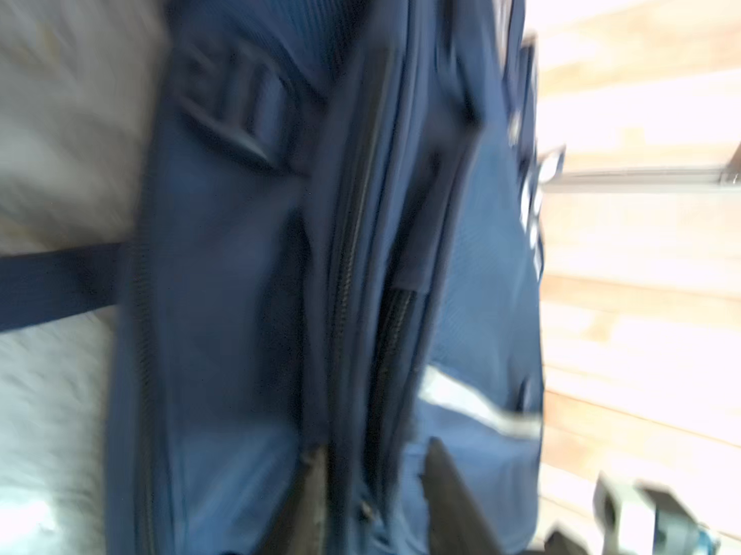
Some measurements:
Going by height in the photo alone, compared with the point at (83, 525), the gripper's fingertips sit higher.
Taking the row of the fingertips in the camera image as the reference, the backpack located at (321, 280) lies above it.
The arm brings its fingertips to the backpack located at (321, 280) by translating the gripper 1.6 cm to the left, 3.6 cm up and 3.1 cm forward.
